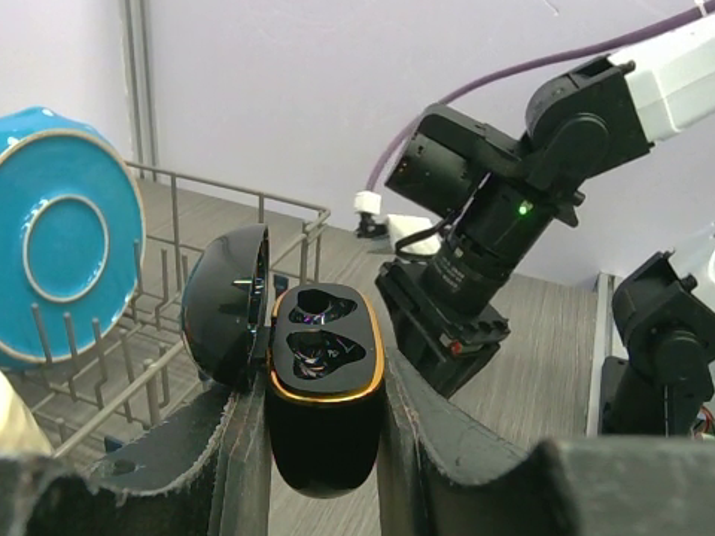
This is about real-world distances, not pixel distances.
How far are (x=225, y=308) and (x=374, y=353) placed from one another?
0.03 meters

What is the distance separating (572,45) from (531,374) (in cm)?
38.5

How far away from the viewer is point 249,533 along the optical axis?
0.09 meters

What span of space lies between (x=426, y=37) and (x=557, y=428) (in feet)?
1.62

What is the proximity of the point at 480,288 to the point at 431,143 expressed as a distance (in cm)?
11.6

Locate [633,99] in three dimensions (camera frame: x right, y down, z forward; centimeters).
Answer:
(17.0, -10.4, 36.8)

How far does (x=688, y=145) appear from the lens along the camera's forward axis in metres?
0.69

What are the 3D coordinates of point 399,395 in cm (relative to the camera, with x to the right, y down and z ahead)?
(0.8, 2.3, 10.5)

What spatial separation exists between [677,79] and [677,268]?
0.484 feet

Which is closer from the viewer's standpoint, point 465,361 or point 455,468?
point 455,468

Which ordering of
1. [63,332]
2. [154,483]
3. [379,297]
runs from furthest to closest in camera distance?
1. [379,297]
2. [63,332]
3. [154,483]

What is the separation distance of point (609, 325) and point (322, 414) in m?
0.62

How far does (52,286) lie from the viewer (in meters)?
0.41

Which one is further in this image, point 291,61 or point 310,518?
point 291,61

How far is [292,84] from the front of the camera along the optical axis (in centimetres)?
83.3

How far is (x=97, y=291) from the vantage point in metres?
0.45

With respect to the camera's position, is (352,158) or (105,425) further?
(352,158)

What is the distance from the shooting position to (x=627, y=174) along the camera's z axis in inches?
28.63

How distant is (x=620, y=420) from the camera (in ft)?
1.61

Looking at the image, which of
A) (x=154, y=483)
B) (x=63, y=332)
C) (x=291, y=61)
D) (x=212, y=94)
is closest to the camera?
(x=154, y=483)

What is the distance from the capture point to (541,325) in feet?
2.13

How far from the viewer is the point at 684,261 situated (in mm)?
443

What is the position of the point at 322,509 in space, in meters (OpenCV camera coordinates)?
(-0.025, 0.169, 0.402)
